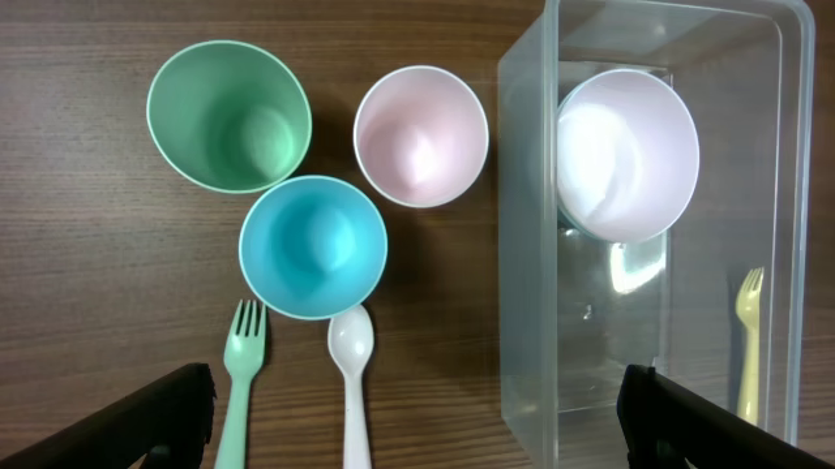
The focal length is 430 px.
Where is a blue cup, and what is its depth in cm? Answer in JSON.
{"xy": [315, 240], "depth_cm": 30.0}
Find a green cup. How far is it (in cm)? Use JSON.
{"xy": [230, 121], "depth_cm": 28.0}
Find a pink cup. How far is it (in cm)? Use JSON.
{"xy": [422, 134], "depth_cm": 31.1}
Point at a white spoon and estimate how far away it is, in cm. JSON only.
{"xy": [352, 330], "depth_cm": 30.7}
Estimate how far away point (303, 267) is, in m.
0.298
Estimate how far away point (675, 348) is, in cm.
37.8
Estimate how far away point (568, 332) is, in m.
0.353
